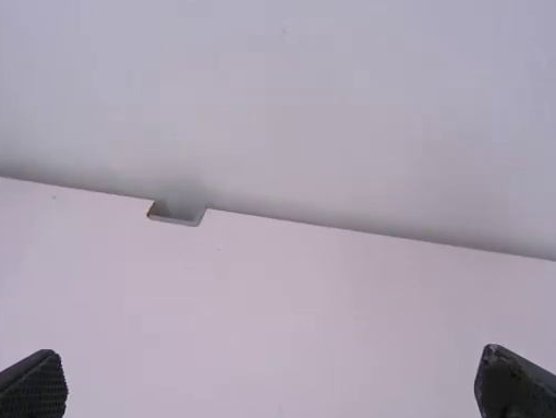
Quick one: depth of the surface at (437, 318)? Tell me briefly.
The surface at (437, 318) lies at roughly 0.39 m from the camera.
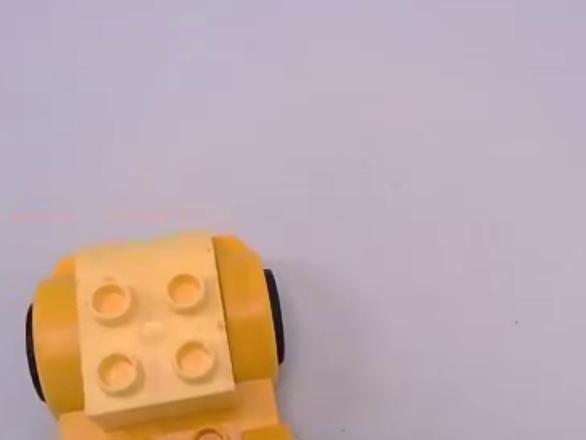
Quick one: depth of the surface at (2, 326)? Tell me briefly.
The surface at (2, 326) lies at roughly 0.18 m from the camera.
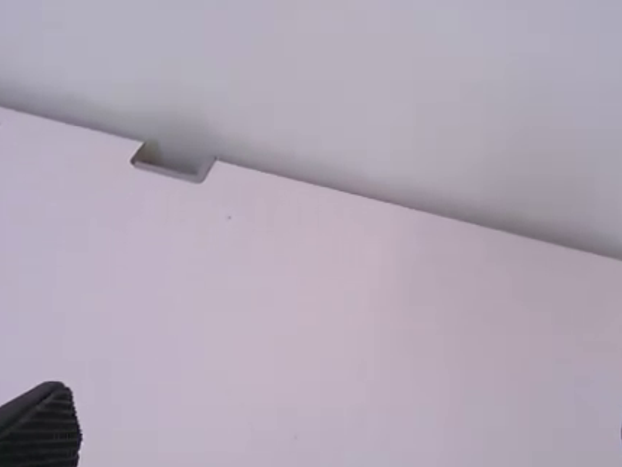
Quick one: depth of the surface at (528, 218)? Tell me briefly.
The surface at (528, 218) lies at roughly 0.47 m from the camera.
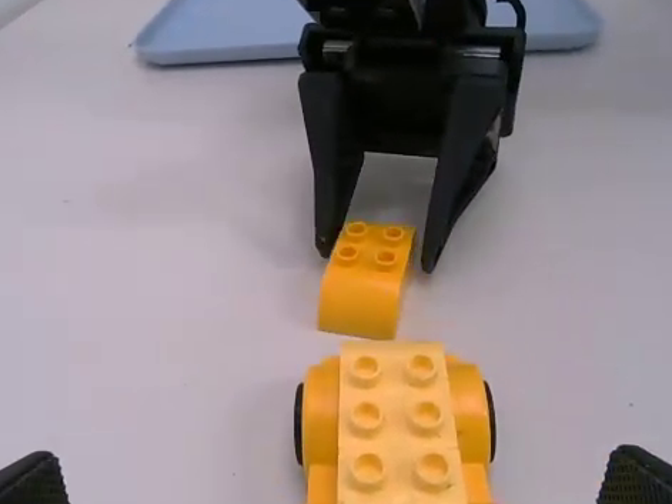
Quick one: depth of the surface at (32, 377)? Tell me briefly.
The surface at (32, 377) lies at roughly 0.22 m from the camera.
